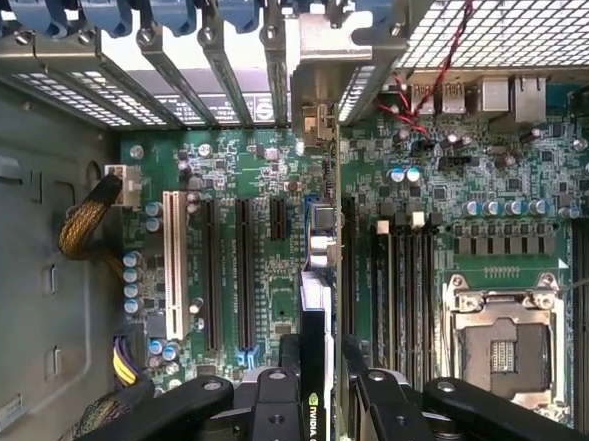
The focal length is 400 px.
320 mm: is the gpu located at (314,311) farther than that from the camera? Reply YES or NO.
NO
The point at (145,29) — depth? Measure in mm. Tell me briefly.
The point at (145,29) has a depth from the camera of 126 mm.
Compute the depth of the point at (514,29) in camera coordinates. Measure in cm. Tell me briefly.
The distance between the lens and the point at (514,29) is 16.1 cm.
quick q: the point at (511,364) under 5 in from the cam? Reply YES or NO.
NO
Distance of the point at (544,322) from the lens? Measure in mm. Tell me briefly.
The z-distance from the camera to the point at (544,322) is 236 mm.
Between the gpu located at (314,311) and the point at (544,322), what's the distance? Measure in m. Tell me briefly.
The distance from the gpu located at (314,311) to the point at (544,322) is 0.173 m.
